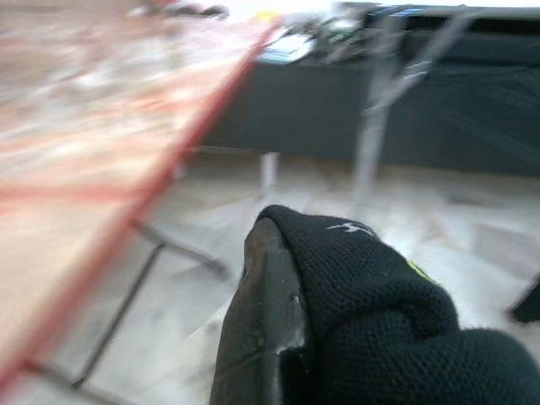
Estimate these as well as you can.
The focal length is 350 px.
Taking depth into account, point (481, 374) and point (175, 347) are 989 millimetres apart.
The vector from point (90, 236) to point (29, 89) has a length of 339 millimetres.
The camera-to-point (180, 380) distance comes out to 869 millimetres.
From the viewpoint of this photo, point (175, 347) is 931 millimetres away.
